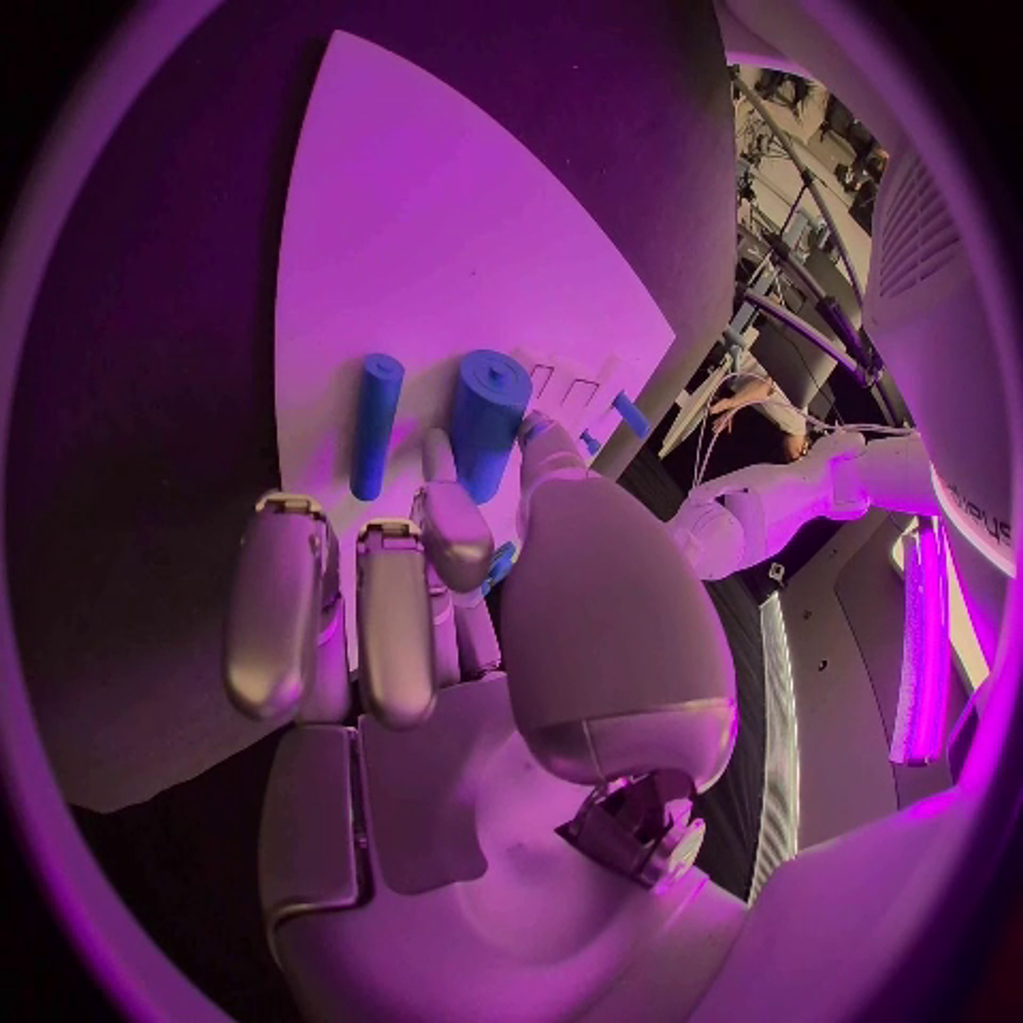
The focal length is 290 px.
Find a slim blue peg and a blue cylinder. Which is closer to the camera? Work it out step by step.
Slim blue peg: at (378, 423), depth ~ 9.1 cm
Blue cylinder: at (493, 414), depth ~ 11.6 cm
Comparison: 9.1 < 11.6
Closer to the camera: slim blue peg
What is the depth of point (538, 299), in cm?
12.1
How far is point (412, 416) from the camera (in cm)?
12.1
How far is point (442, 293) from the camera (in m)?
0.090
